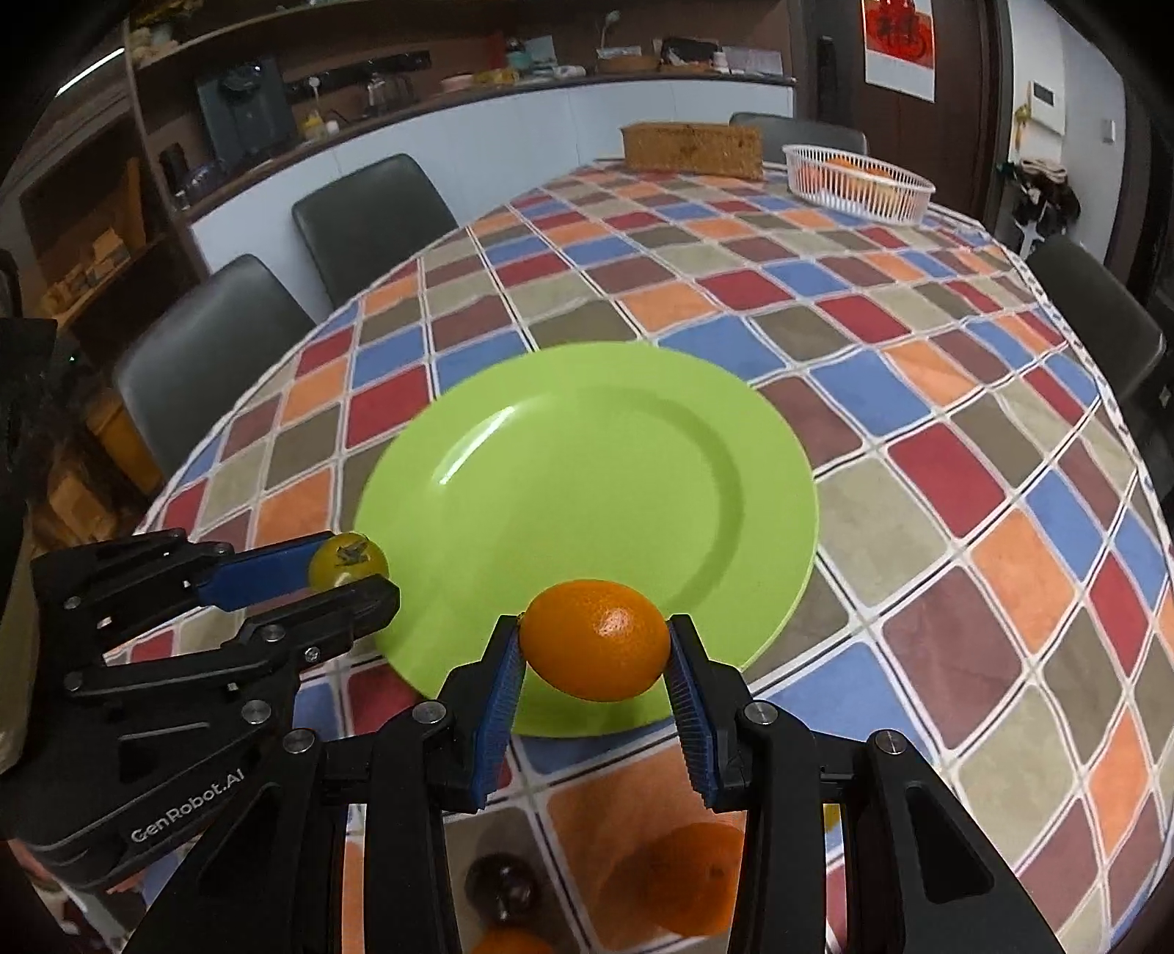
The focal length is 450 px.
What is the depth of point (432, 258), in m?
0.493
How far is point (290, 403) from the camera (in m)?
0.333
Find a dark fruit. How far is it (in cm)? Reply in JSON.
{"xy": [505, 887], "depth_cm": 10.6}
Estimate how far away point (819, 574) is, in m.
0.181
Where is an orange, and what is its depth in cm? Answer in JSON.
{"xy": [597, 638], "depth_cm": 10.5}
